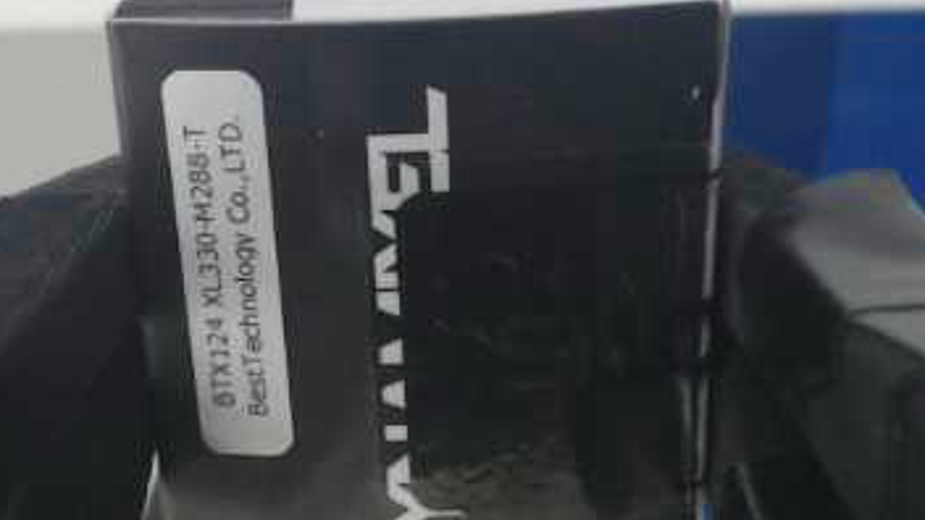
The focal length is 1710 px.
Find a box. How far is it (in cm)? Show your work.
Location: (421, 85)
Opposite edges: (135, 241), (710, 241)
Apparent size = 710 - 135 = 575 px
True size ≈ 4.4 cm
Distance from the camera = focal length · true size / apparent size = 1710 · 4.4 / 575 = 13.1 cm
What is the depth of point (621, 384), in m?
0.136
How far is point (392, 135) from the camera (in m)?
0.126
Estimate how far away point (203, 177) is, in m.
0.129
